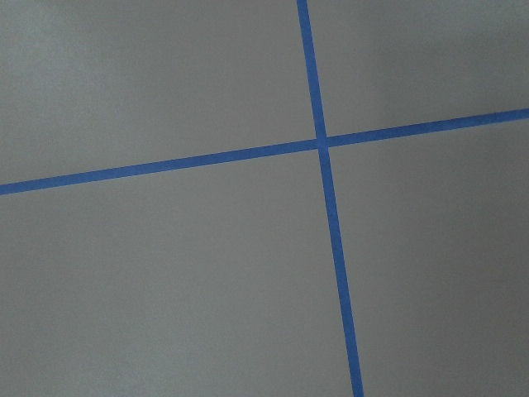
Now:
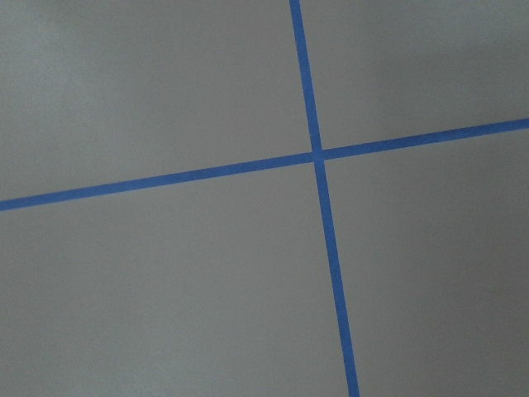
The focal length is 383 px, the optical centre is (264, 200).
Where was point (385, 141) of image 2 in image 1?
[390, 128]
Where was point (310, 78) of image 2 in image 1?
[315, 65]
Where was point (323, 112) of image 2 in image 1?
[328, 98]
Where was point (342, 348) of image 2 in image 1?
[345, 338]
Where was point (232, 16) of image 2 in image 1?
[237, 2]
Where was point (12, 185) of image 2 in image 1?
[12, 170]
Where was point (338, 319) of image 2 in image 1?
[341, 308]
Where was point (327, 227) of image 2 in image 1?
[331, 214]
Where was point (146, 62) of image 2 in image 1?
[150, 47]
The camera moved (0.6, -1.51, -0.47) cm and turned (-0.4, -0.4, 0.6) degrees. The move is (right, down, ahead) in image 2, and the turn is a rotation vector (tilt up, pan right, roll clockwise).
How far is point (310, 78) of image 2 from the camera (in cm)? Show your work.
Match in image 1: (315, 65)
Lens distortion: small
Corrected for the turn = (315, 65) rotated by (0.4, 0.4, -0.6) degrees = (316, 61)
Parallax in y = 61 - 78 = -17 px
Pixels from centre = 61 - 200 = -139 px
Depth = (focal length × move down - pixels from centre × move ahead) / parallax = (383 × (-1.51) - (-139) × (-0.47)) / (-17) = (-578.33 - 65.33) / (-17) = -643.66 / (-17) = 37.9 cm
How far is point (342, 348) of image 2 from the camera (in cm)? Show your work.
Match in image 1: (345, 338)
Lens distortion: small
Corrected for the turn = (345, 338) rotated by (0.4, 0.4, -0.6) degrees = (349, 334)
Parallax in y = 334 - 348 = -14 px
Pixels from centre = 334 - 200 = 134 px
Depth = (focal length × move down - pixels from centre × move ahead) / parallax = (383 × (-1.51) - 134 × (-0.47)) / (-14) = (-578.33 - (-62.98)) / (-14) = -515.35 / (-14) = 36.8 cm
